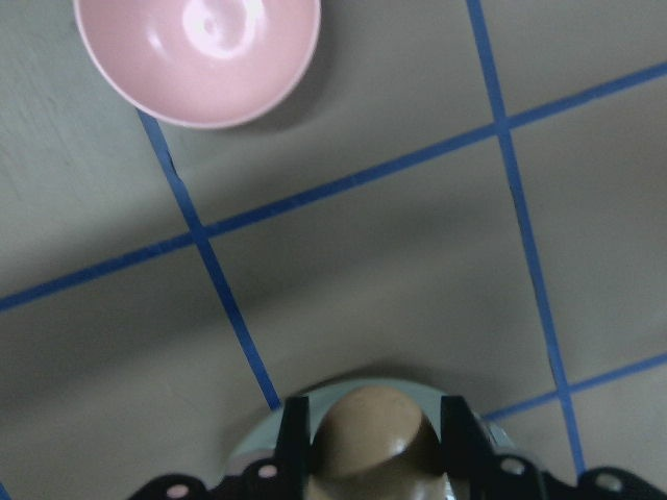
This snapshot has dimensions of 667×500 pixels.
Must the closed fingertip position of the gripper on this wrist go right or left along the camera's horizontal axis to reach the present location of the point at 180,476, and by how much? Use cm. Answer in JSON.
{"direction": "left", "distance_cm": 4.7}

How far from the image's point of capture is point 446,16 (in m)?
0.337

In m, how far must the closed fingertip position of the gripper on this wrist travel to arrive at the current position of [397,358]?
0.257

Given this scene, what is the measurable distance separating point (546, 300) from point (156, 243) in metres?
0.319

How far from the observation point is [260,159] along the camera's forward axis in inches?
13.70

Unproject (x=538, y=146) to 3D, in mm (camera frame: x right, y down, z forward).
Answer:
(154, -79, 371)

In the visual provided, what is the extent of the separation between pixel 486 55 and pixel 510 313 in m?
0.213

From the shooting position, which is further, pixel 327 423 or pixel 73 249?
pixel 73 249

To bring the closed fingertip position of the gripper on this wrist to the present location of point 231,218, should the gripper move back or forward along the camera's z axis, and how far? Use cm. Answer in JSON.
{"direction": "forward", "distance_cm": 19.6}

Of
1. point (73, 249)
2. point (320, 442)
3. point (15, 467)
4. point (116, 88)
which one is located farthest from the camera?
point (15, 467)

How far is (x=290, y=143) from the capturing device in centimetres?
34.8

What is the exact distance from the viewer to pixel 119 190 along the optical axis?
0.339 meters

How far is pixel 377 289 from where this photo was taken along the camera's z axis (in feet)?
1.280

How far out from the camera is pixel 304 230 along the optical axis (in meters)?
0.368

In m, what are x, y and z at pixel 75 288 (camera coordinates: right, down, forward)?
(-0.194, 0.029, 0.355)

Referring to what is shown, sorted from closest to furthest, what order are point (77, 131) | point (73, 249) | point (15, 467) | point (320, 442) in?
point (320, 442), point (77, 131), point (73, 249), point (15, 467)

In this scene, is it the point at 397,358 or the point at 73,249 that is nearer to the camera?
the point at 73,249

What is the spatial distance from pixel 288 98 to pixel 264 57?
31 millimetres

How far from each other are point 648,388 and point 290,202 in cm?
38.1

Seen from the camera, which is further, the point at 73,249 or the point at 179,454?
the point at 179,454

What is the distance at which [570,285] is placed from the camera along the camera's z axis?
40.9 centimetres

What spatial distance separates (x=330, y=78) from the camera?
1.113 ft

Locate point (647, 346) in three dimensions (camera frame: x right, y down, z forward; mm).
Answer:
(283, 89, 439)

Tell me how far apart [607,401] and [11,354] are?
1.675ft

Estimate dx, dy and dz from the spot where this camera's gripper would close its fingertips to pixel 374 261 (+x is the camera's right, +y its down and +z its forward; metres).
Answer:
(0.017, -0.048, 0.224)

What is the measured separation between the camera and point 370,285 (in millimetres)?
388

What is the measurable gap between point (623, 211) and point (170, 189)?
356 mm
